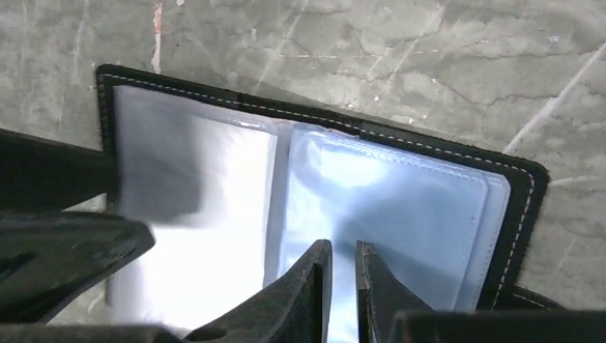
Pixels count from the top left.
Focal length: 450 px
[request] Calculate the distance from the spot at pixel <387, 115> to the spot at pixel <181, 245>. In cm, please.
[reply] 10.2cm
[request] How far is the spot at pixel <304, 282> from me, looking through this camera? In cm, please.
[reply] 10.5cm
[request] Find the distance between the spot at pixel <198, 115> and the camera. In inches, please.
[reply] 6.6in
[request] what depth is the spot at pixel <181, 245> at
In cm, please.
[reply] 18.9cm
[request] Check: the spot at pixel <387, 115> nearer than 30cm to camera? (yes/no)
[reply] yes
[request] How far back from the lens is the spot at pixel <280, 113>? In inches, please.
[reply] 6.1in
